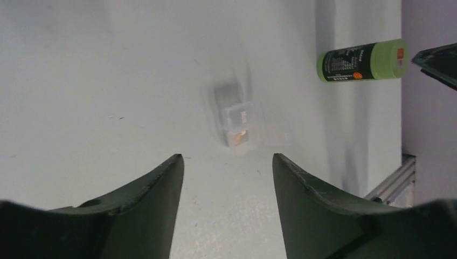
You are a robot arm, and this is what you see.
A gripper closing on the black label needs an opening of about 0.045 m.
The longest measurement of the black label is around 0.067 m.
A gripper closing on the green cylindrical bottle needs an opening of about 0.047 m.
